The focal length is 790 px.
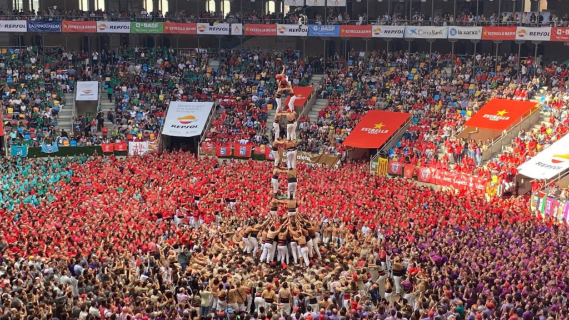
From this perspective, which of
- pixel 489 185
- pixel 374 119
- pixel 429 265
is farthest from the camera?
pixel 374 119

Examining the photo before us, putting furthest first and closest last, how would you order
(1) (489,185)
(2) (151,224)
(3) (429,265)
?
1. (1) (489,185)
2. (2) (151,224)
3. (3) (429,265)

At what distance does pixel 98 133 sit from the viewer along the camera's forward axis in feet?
160

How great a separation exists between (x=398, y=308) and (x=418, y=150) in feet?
70.4

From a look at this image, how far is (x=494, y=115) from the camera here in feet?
139

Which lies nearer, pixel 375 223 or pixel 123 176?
pixel 375 223

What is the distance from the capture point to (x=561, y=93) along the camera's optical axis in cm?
4225

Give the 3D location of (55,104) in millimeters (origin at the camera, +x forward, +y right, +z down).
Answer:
(50312, -14646, -3577)

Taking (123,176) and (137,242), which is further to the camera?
(123,176)

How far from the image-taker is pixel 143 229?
28.7m

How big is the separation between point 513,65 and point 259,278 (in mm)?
29460

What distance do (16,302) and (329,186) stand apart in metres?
18.0

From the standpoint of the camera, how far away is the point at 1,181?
3656cm

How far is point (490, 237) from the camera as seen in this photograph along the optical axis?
26766 millimetres

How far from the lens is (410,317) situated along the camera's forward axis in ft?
65.3

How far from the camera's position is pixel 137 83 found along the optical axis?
2090 inches

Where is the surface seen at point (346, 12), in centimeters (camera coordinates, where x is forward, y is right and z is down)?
(5450, 430, -1024)

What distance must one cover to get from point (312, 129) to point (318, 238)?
17469 mm

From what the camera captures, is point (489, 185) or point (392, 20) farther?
point (392, 20)

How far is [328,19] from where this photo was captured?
2146 inches

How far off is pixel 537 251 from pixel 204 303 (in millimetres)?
10404

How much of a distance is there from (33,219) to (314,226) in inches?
409

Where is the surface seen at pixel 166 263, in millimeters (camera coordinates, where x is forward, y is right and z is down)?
(26375, -3965, 3461)
